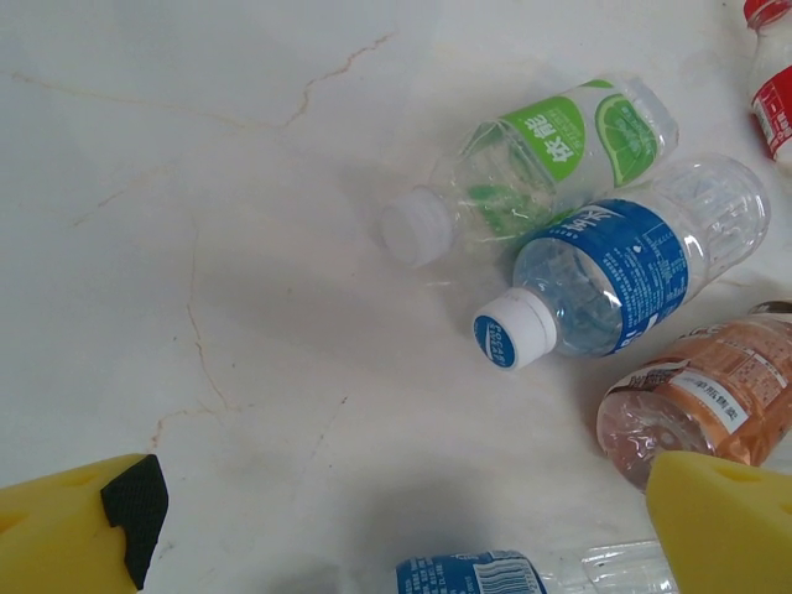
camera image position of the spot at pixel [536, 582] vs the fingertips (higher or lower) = lower
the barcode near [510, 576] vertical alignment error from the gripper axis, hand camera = down: 3.0 inches
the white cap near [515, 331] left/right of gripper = right
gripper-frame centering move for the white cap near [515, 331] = right: 1.7 inches, down: 0.9 inches
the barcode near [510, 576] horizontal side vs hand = right
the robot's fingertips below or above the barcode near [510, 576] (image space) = above
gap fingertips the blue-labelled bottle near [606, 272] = 5.3 inches
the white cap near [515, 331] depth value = 7.5 inches
